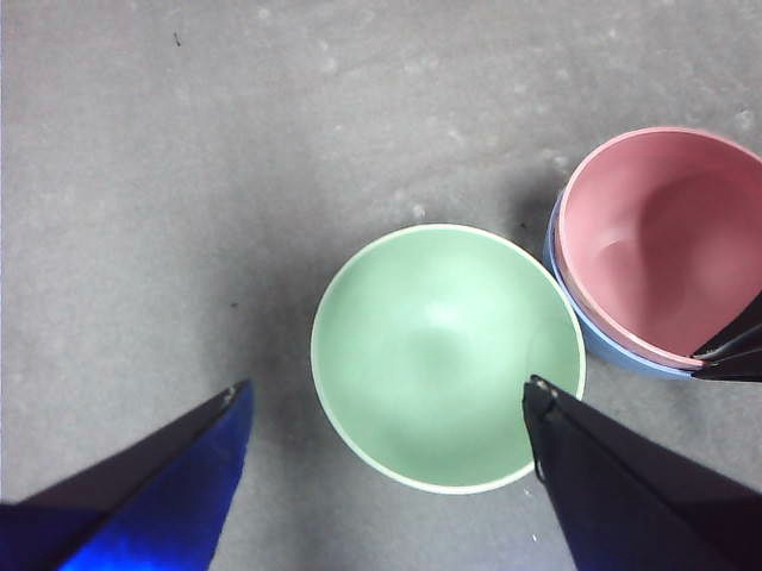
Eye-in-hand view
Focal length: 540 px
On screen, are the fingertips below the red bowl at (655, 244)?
Yep
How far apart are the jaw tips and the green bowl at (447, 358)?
234 millimeters
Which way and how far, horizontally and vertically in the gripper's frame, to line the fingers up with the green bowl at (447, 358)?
Right: 38 millimeters, down: 101 millimeters
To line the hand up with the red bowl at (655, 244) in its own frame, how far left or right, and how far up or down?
Right: 192 millimeters, down: 37 millimeters
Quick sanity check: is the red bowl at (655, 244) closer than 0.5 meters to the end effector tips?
Yep
